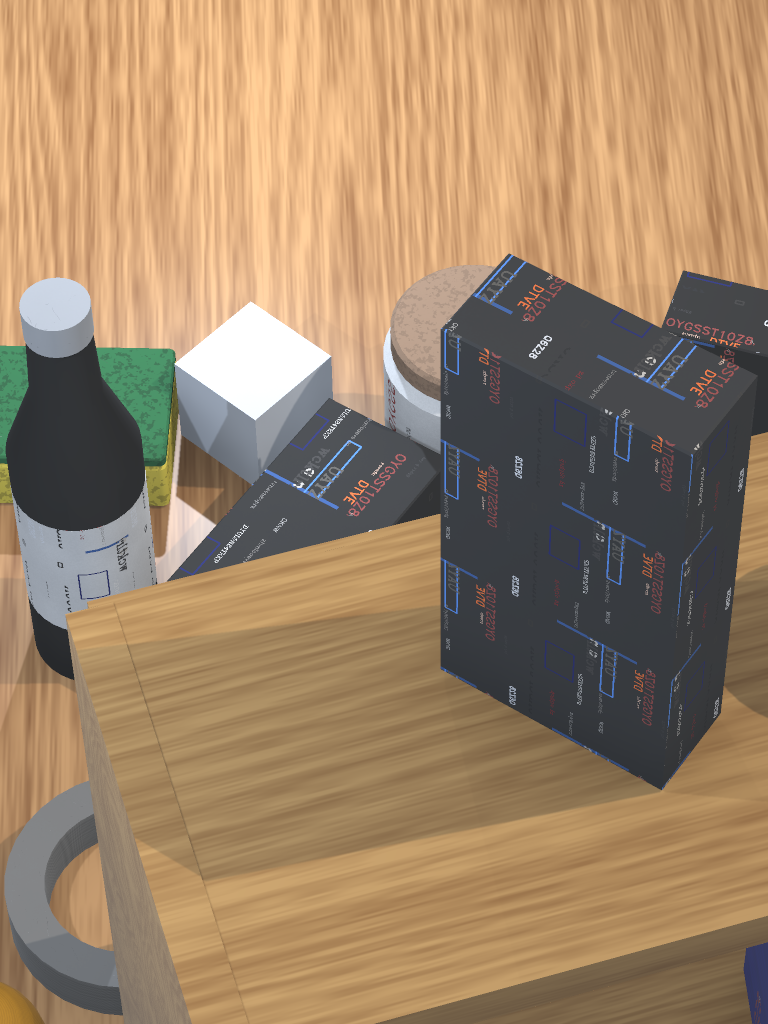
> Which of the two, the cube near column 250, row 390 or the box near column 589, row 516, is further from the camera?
the cube
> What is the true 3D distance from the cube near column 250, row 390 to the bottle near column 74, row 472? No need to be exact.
approximately 0.2 m
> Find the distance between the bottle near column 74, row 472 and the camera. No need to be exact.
approximately 1.5 m
